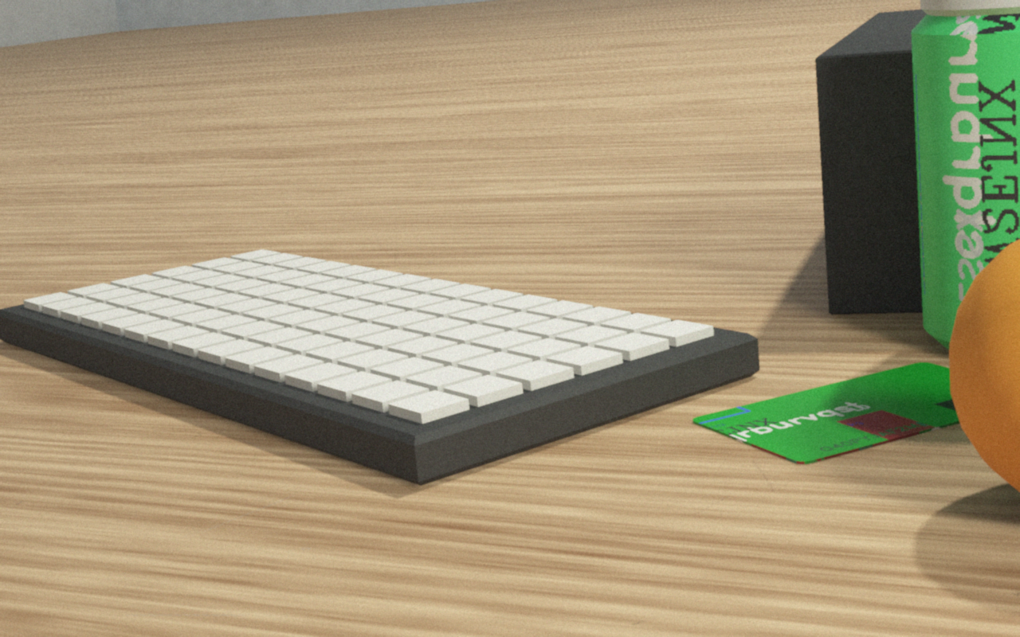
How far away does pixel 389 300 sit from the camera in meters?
0.592

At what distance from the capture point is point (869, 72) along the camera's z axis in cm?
55.3

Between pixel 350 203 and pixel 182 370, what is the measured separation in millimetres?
432

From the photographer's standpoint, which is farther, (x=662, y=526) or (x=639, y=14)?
(x=639, y=14)

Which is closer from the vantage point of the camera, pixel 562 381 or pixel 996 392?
pixel 996 392

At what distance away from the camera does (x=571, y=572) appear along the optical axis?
0.365 metres

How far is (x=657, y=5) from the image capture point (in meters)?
3.179

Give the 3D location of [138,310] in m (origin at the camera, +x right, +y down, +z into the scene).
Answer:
(-0.141, -0.003, 0.621)

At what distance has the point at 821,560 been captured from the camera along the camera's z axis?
35.8cm

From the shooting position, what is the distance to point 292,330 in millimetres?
558

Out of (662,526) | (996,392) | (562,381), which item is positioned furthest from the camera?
(562,381)

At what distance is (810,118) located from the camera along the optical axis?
3.776 ft

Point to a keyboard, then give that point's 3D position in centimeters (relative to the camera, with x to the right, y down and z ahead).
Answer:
[378, 357], at (-4.1, 1.2, 50.9)

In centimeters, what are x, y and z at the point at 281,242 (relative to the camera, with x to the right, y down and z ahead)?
(-11.8, -3.9, 84.6)

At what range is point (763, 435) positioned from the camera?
17.61 inches

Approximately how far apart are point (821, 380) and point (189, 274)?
29.7cm

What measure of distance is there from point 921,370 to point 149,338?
0.263 m

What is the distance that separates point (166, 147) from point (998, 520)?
1104 mm
